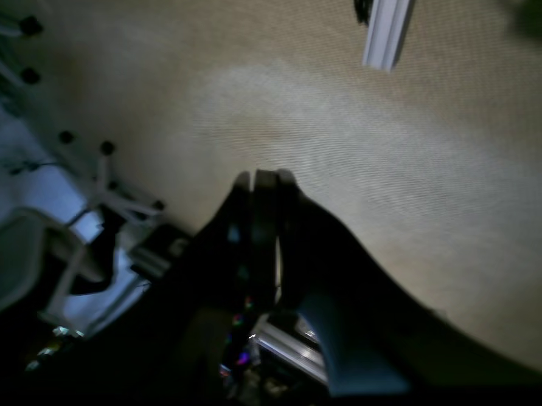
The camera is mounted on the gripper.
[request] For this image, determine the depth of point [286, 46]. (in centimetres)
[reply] Approximately 77.7 centimetres
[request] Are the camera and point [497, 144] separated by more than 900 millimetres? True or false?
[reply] False
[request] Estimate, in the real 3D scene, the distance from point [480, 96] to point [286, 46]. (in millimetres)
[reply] Approximately 425 millimetres
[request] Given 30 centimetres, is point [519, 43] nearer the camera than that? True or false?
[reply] False
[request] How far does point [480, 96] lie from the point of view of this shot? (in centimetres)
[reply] Approximately 65.8 centimetres
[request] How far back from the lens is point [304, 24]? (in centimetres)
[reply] Approximately 72.1 centimetres
